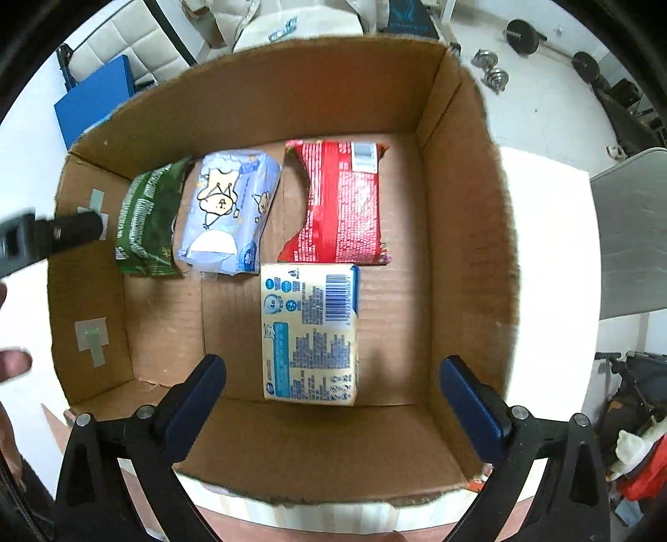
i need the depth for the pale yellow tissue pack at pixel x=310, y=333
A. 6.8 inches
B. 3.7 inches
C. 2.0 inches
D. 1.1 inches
A.
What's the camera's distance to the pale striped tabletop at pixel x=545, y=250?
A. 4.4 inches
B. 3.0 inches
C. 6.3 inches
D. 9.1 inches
C.
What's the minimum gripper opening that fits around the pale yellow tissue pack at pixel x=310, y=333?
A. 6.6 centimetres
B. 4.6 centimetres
A.
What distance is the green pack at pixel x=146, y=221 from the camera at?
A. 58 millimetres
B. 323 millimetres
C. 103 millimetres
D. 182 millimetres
D.
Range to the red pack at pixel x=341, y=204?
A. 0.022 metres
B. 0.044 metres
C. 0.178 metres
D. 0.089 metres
C.
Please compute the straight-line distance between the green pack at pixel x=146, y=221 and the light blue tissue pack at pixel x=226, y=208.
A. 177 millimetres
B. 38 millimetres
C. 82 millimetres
C.
